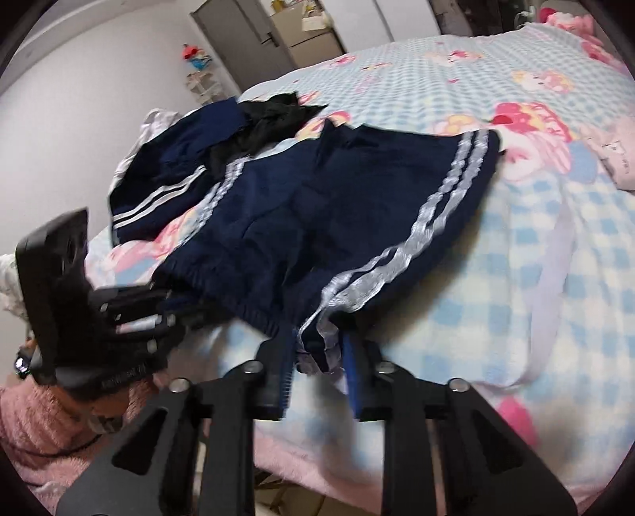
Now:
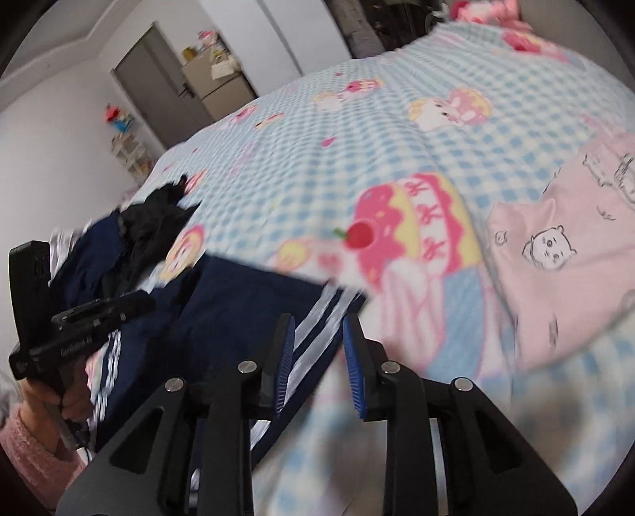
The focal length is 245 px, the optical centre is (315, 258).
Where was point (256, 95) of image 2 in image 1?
[345, 51]
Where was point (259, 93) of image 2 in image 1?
[348, 49]
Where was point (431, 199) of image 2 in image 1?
[546, 113]
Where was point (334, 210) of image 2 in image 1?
[479, 109]
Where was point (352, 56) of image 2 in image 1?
[442, 32]
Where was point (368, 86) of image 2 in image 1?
[472, 55]
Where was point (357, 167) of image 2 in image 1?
[486, 95]
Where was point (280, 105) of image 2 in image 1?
[385, 57]
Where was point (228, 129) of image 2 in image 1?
[330, 69]
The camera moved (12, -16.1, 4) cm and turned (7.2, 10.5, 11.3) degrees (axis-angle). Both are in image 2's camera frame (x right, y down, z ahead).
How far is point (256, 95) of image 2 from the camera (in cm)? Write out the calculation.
In image 1: (345, 51)
Lens distortion: too large to triangulate
Estimated depth: about 165.8 cm
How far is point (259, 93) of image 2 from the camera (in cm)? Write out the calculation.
In image 1: (348, 49)
Lens distortion: too large to triangulate
Estimated depth: about 157.3 cm
